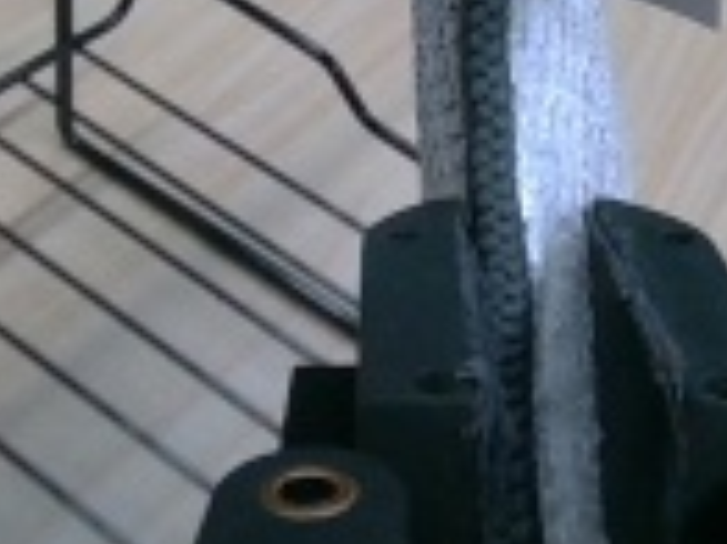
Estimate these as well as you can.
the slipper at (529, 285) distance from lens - 9.9 cm
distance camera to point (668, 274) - 9.3 cm
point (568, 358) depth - 9.6 cm
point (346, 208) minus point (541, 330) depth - 21.8 cm
